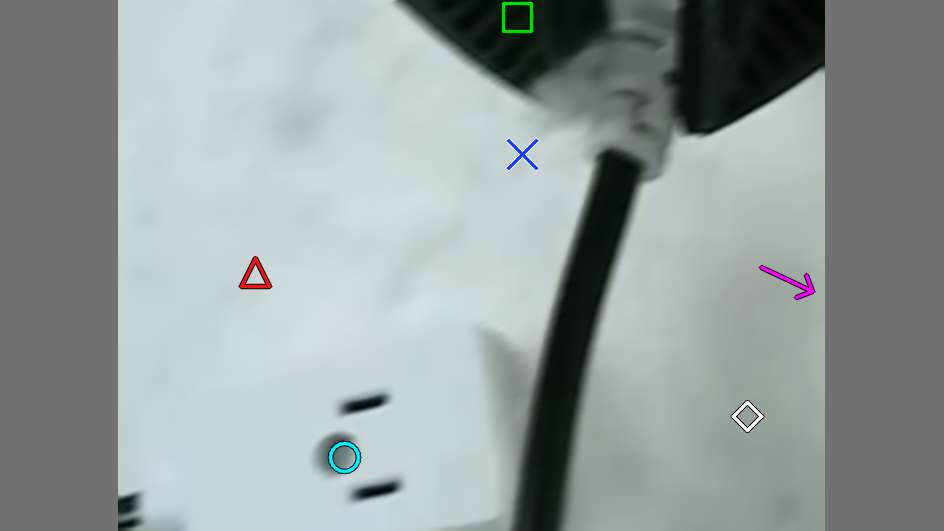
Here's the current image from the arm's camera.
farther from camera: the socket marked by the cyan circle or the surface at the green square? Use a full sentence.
Of the socket marked by the cyan circle and the surface at the green square, the camera is farther from the socket marked by the cyan circle.
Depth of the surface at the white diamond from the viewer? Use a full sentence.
The surface at the white diamond sits 0.157 meters from the camera.
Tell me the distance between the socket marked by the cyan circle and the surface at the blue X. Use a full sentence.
The real-world distance between the socket marked by the cyan circle and the surface at the blue X is approximately 0.059 meters.
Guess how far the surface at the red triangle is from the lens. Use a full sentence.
The distance between the lens and the surface at the red triangle is 0.178 meters.
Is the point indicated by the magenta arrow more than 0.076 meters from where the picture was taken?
Yes.
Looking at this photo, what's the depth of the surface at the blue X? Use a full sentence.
Measured from the camera, the surface at the blue X is 0.176 meters away.
